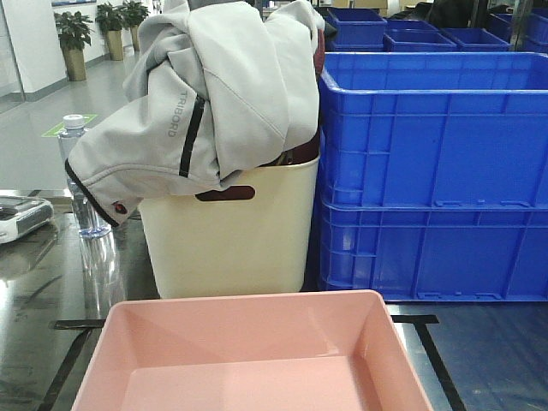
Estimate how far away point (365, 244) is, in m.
0.608
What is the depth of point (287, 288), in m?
0.627
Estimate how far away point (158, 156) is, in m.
0.425
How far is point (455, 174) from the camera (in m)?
0.564
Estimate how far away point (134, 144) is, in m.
0.423
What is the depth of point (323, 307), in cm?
52.1
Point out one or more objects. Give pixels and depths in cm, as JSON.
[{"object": "pink plastic bin", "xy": [348, 341], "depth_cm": 54.5}, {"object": "clear water bottle", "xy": [74, 129], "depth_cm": 73.9}, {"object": "stainless steel shelf cart", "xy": [53, 282], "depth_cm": 69.9}, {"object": "cream plastic basket", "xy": [262, 243], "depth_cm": 58.6}, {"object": "white handheld device", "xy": [18, 217], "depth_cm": 78.6}, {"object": "grey jacket", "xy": [216, 92], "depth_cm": 41.1}]
